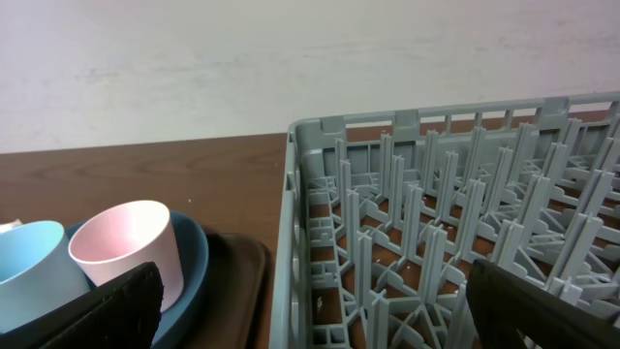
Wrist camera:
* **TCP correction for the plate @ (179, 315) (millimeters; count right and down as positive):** (-94, 119)
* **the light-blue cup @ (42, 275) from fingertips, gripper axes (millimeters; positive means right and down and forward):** (-196, 93, 104)
